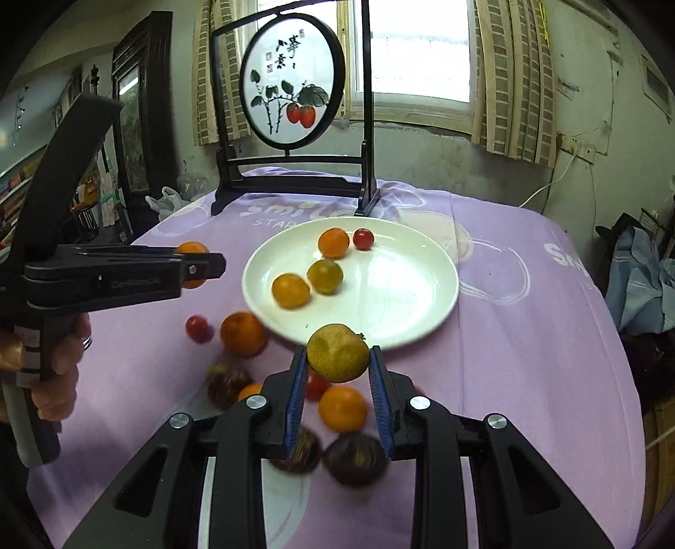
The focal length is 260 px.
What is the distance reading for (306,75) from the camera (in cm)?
33.8

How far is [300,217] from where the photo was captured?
18.15 inches

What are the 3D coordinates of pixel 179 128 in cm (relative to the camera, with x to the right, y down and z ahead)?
(-98.4, -99.0, 115.7)

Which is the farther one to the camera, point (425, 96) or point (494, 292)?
point (425, 96)

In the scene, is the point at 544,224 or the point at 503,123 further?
the point at 503,123

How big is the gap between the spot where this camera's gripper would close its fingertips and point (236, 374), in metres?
0.111

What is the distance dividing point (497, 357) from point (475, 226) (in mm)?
273

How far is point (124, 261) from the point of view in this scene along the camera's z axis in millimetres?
81

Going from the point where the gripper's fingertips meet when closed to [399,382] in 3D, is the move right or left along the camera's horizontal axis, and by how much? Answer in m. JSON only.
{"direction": "right", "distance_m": 0.021}

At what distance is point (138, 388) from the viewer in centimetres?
20.6

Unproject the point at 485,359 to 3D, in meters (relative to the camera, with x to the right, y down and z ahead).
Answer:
(0.148, 0.072, 0.226)

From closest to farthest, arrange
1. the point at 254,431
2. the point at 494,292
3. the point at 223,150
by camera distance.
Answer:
the point at 254,431
the point at 494,292
the point at 223,150

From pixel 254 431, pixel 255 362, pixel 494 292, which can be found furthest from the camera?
pixel 494 292

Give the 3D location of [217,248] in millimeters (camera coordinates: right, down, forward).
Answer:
(-206, -68, 406)

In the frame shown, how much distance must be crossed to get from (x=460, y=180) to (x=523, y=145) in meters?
0.343

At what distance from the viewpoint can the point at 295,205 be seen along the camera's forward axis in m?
0.513

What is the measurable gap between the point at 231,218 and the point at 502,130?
827mm

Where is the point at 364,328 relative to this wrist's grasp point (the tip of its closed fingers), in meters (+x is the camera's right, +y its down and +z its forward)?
(0.025, 0.005, 0.136)

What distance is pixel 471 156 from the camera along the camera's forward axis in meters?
0.854

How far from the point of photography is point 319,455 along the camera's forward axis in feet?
0.543

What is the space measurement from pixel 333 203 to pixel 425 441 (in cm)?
50.1

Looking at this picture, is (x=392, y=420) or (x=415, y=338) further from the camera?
(x=415, y=338)

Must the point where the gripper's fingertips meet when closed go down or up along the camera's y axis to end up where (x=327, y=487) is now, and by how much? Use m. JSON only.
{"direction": "down", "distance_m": 0.111}

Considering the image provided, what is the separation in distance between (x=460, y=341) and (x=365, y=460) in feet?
0.531

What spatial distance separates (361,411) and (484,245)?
1.105 ft

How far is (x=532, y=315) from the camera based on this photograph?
25.7 centimetres

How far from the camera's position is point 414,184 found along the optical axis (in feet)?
3.360
